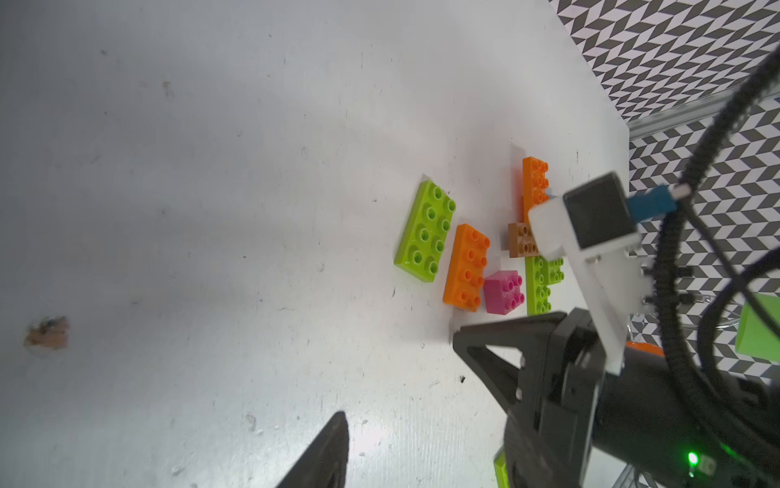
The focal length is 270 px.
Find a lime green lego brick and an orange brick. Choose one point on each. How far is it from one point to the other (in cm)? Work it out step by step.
Lime green lego brick: pixel (429, 222), depth ≈ 20.0 cm
Orange brick: pixel (469, 251), depth ≈ 22.8 cm
Difference in the image plane ≈ 4.0 cm
Depth difference = 22.8 - 20.0 = 2.8 cm
Distance = √(difference in the image plane² + depth difference²) = √(4.0² + 2.8²) = 4.9 cm
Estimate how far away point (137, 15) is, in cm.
11.0
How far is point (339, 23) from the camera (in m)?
0.166
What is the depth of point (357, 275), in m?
0.172
